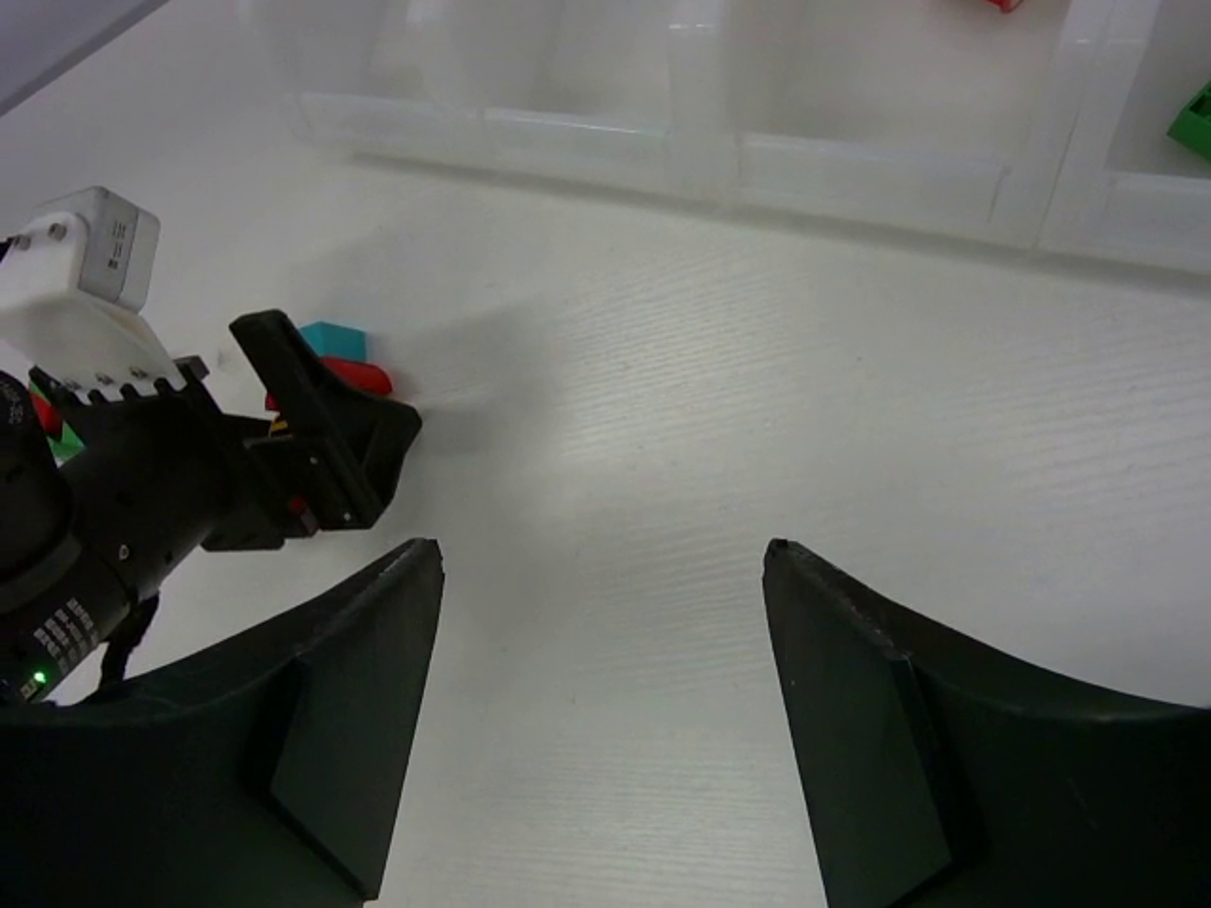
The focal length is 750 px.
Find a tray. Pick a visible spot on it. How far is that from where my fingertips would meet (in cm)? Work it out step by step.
Where the fingertips would meet: pixel (599, 555), depth ≈ 14.9 cm
Tray: pixel (871, 180), depth ≈ 25.6 cm
Ahead = object depth − fingertip depth = 25.6 − 14.9 = 10.7 cm
Right of the fingertips ≈ 9.4 cm
Down from the fingertips ≈ -11.4 cm
Total distance = √(ahead² + right² + down²) = √(10.7² + 9.4² + (-11.4)²) = 18.2 cm
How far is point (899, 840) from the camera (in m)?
0.081
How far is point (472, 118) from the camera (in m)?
0.322
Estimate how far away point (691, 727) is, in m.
0.320
